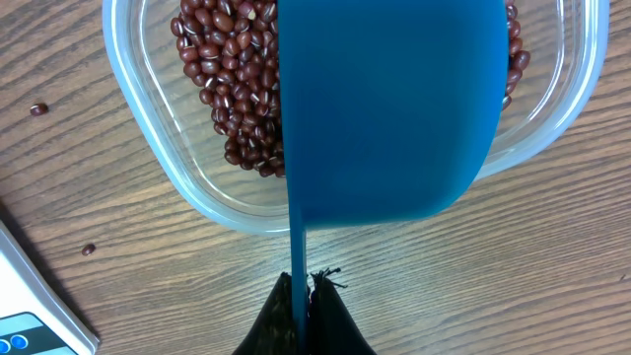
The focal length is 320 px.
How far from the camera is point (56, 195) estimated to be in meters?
0.20

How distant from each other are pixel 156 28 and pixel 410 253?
0.21 metres

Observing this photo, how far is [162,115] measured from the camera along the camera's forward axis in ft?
0.38

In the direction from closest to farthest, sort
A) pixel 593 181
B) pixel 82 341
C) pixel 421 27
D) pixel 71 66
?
pixel 421 27 < pixel 71 66 < pixel 593 181 < pixel 82 341

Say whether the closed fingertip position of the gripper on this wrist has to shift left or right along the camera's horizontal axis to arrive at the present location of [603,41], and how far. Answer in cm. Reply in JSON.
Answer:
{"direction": "right", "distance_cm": 9.6}

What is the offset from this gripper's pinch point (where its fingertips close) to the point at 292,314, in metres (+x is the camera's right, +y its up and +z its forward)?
(-0.004, 0.005, -0.027)

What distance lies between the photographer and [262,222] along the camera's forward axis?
0.13 m

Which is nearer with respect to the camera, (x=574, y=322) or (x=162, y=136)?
(x=162, y=136)

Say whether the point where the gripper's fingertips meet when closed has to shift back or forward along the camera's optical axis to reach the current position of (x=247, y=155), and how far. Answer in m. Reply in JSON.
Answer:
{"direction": "forward", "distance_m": 0.058}

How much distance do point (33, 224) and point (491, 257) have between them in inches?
12.19

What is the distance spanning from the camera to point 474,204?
20.6 centimetres

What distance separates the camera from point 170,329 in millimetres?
241

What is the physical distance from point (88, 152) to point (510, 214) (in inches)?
10.60

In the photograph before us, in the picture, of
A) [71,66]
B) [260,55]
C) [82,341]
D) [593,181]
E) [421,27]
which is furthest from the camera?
[82,341]

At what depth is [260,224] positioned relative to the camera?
0.13m

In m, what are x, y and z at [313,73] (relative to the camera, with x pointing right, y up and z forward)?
(0.000, 0.035, 0.110)

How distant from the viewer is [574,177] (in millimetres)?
200

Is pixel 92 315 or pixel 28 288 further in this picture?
pixel 92 315

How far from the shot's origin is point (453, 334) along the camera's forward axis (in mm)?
245

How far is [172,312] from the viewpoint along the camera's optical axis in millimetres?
235

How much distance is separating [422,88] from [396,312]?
0.18 metres

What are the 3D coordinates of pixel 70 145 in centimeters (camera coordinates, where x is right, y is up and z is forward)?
(-14.6, 1.8, 19.0)

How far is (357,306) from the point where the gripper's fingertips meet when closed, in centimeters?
15.6

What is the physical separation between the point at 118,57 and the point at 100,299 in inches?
7.94

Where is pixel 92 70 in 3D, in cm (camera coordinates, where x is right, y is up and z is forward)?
(-12.2, 5.8, 17.5)

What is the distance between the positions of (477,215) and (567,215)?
2.36 inches
